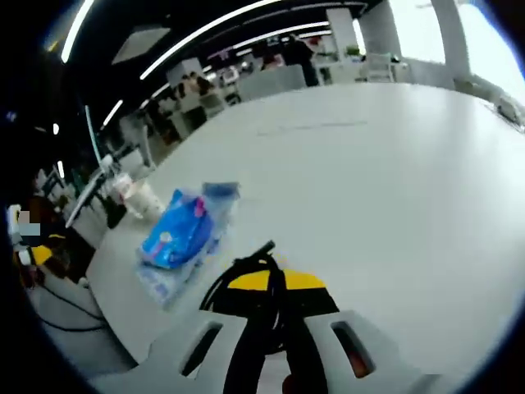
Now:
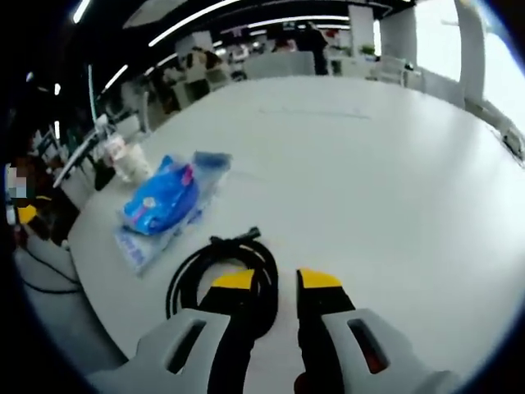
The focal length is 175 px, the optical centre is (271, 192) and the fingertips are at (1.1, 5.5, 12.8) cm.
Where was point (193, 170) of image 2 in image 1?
[204, 201]
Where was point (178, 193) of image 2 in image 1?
[193, 225]
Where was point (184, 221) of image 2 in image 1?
[203, 251]
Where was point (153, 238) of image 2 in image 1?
[175, 271]
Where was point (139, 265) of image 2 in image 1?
[163, 298]
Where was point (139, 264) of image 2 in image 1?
[163, 297]
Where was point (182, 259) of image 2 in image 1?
[207, 288]
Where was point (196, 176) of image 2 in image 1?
[208, 207]
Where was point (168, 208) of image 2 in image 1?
[186, 242]
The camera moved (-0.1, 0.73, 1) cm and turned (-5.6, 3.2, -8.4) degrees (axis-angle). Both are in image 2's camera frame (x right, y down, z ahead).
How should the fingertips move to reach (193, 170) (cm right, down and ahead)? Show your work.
Same point in image 1: (204, 201)
Lens distortion: small
Corrected for the turn = (204, 201) rotated by (5.6, -3.2, 8.4) degrees = (193, 173)
Disparity in y = 173 - 170 = 3 px, too small to triangulate
Depth ≈ 27.4 cm
Right of the camera ≈ -13.1 cm
Down from the camera ≈ -3.8 cm
From the fingertips = (right, down, depth) - fingertips = (-13.1, -3.8, 27.4) - (1.1, 5.5, 12.8) = (-14.2, -9.3, 14.6) cm
If I closed now, would that point be between the fingertips? no
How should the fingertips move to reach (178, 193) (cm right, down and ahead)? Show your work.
Same point in image 1: (193, 225)
Lens distortion: small
Corrected for the turn = (193, 225) rotated by (5.6, -3.2, 8.4) degrees = (179, 196)
Disparity in y = 196 - 193 = 3 px, too small to triangulate
Depth ≈ 22.6 cm
Right of the camera ≈ -13.3 cm
Down from the camera ≈ 0.1 cm
From the fingertips = (right, down, depth) - fingertips = (-13.3, 0.1, 22.6) - (1.1, 5.5, 12.8) = (-14.4, -5.4, 9.8) cm
If I closed now, would that point be between the fingertips? no
